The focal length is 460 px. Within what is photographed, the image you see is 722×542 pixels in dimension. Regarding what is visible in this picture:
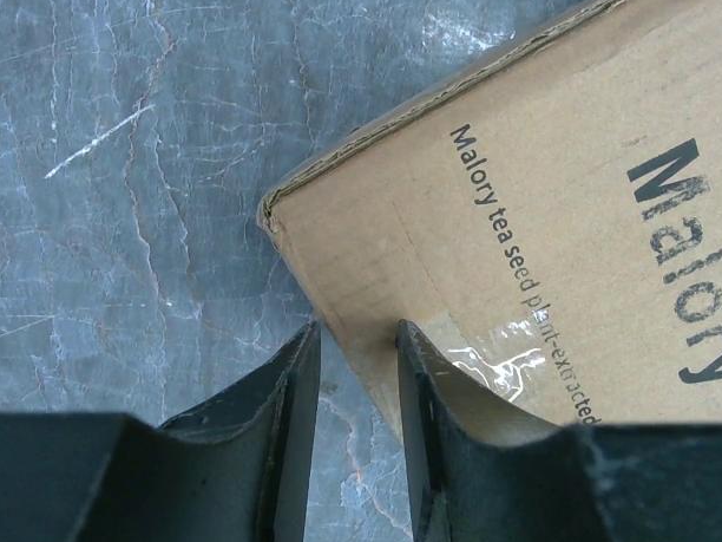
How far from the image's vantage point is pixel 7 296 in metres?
0.250

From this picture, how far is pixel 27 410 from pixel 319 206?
247 millimetres

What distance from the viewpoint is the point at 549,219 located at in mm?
137

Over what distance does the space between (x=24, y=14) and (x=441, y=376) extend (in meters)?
0.250

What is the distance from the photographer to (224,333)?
0.847 ft

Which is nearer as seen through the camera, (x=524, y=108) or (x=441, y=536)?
(x=441, y=536)

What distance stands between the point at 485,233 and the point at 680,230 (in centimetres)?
5.9

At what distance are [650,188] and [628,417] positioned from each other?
0.253 ft

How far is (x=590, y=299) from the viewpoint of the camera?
14.4 cm

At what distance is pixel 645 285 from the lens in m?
0.143

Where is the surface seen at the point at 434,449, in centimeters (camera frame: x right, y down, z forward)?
(1.1, 2.8, 7.1)

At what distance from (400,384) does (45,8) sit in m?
0.232

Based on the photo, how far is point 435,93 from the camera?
0.132 metres

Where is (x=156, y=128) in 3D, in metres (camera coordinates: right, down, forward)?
(-0.101, -0.070, 0.227)

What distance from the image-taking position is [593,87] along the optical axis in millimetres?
127

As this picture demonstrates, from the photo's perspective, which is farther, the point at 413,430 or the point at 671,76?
the point at 671,76

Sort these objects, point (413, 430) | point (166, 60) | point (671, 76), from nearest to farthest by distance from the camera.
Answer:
point (413, 430) < point (671, 76) < point (166, 60)

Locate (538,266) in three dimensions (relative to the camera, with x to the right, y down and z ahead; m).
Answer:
(0.054, -0.001, 0.142)

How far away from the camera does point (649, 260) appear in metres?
0.141

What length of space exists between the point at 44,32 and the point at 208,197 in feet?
0.340

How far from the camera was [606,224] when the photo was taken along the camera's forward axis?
0.452 ft

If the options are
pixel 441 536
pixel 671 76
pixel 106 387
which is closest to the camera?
pixel 441 536

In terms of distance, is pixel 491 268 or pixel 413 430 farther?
pixel 491 268
